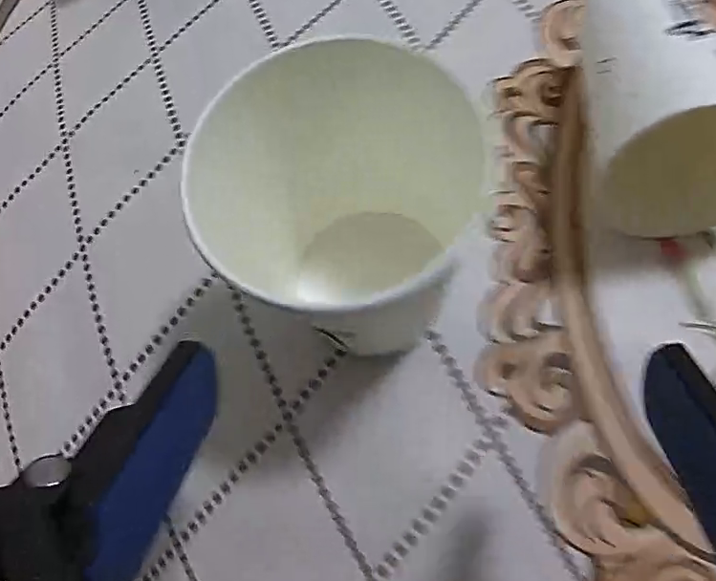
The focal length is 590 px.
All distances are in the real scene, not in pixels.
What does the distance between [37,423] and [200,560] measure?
0.282 feet

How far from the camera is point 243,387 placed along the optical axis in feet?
0.675

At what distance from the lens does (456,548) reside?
0.177 metres

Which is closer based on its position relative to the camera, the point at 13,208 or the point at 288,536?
the point at 288,536

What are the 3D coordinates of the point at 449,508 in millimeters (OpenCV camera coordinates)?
(28, 72, 182)

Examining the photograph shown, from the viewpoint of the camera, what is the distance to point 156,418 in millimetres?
96

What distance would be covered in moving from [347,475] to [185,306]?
87mm

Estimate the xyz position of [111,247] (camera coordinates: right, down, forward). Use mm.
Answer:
(-104, -15, 234)

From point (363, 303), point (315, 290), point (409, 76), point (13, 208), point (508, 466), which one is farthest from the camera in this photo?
point (13, 208)

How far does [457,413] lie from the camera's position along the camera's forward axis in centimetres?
19.3

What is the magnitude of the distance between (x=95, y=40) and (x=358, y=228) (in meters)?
0.194

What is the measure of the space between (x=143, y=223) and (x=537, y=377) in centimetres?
16.6

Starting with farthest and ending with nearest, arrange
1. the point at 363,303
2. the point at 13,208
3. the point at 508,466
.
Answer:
1. the point at 13,208
2. the point at 508,466
3. the point at 363,303

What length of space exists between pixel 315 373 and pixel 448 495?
61mm

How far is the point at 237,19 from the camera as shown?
0.888 feet

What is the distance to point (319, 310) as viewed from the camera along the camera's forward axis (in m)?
0.121

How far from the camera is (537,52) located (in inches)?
9.42

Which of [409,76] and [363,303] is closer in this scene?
[363,303]

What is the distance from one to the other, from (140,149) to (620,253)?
0.208m

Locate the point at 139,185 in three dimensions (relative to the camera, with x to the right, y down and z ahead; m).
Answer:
(-0.096, -0.042, 0.242)

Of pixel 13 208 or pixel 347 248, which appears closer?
pixel 347 248

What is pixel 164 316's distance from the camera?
219mm

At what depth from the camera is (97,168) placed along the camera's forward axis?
24.9cm
